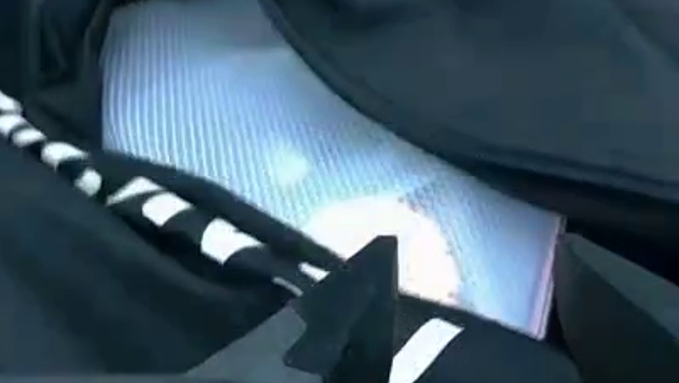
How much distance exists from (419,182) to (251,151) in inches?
2.90

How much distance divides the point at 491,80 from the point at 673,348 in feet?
0.490

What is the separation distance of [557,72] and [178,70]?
0.565ft

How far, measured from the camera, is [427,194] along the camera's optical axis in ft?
0.703

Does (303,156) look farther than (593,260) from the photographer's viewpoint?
Yes

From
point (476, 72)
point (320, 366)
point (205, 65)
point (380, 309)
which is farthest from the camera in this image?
point (205, 65)

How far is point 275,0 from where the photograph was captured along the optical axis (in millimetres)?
216

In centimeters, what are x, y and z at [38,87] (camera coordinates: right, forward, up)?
(-12.0, 23.9, 4.3)

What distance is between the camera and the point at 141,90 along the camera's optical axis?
26.1cm

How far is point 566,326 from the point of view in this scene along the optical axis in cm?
9.5

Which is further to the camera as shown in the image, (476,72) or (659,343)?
(476,72)

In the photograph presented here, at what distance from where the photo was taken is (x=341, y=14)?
217 mm

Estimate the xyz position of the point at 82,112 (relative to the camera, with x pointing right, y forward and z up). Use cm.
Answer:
(-10.6, 24.5, 3.4)

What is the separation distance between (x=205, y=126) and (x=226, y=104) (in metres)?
0.014

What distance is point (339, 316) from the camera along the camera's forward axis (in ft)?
0.237

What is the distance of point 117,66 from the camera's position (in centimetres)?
26.8

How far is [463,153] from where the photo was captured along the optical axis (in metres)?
0.188

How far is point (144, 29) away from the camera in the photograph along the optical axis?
0.910ft

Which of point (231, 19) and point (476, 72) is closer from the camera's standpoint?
point (476, 72)

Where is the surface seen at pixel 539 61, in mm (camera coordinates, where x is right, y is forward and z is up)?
(75, 195, 49)

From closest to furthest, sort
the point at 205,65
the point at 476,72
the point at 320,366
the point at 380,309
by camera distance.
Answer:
the point at 320,366 < the point at 380,309 < the point at 476,72 < the point at 205,65

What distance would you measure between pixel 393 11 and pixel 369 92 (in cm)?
3.9

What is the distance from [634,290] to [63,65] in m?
0.243
